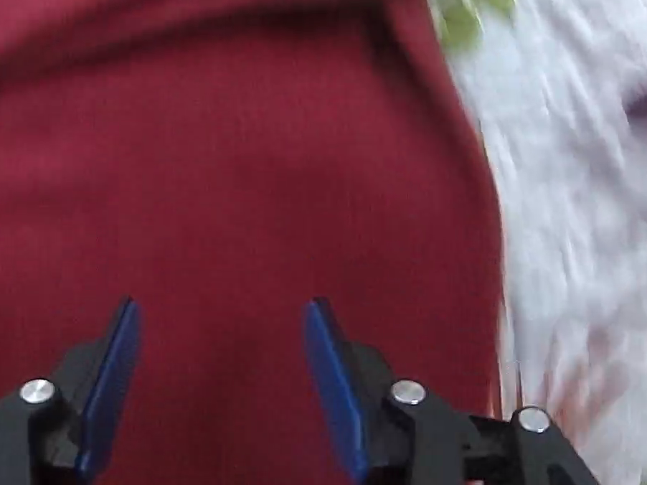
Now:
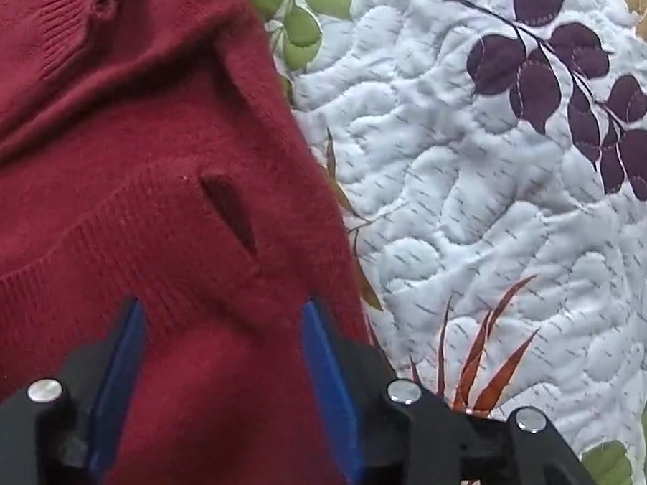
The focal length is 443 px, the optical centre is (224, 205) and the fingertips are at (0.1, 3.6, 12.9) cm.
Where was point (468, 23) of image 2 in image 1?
[624, 61]
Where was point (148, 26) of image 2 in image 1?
out of view
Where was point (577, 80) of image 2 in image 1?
out of view
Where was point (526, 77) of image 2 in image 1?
out of view
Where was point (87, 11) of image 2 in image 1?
out of view
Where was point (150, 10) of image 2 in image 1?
out of view
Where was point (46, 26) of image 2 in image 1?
out of view
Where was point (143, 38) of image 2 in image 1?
out of view
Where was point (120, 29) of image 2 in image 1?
out of view
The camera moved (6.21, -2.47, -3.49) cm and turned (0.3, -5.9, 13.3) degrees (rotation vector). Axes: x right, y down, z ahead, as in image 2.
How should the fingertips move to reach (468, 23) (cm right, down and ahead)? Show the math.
In image 1: (624, 61)
Lens distortion: too large to triangulate
Estimated depth ≈ 13.0 cm
Right of the camera ≈ 8.6 cm
Down from the camera ≈ -6.4 cm
Offset = (right, down, depth) − fingertips = (8.6, -6.4, 13.0) − (0.1, 3.6, 12.9) = (8.5, -10.0, 0.1) cm
Between the fingers? no
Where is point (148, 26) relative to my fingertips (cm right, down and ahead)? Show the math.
In image 1: out of view, so can't triangulate
Estimated depth ≈ 20.3 cm
Right of the camera ≈ -3.7 cm
Down from the camera ≈ -8.8 cm
Offset = (right, down, depth) − fingertips = (-3.7, -8.8, 20.3) − (0.1, 3.6, 12.9) = (-3.8, -12.4, 7.4) cm
Between the fingers? no
